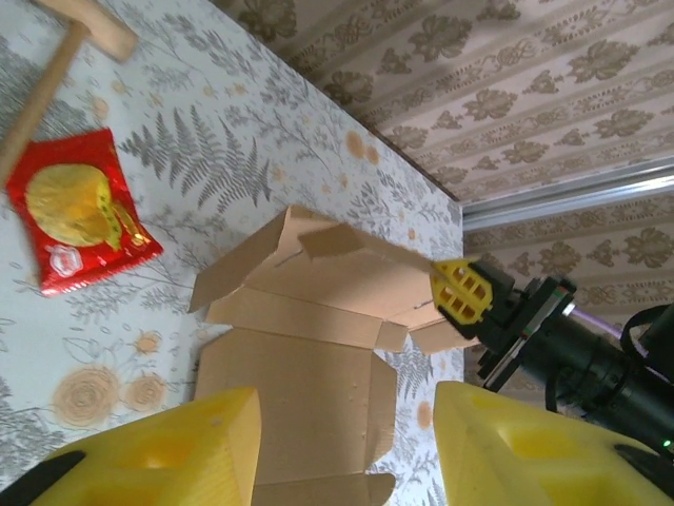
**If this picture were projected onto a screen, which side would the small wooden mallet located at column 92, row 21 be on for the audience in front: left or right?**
left

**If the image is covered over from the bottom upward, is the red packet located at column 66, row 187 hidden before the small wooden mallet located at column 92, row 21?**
yes

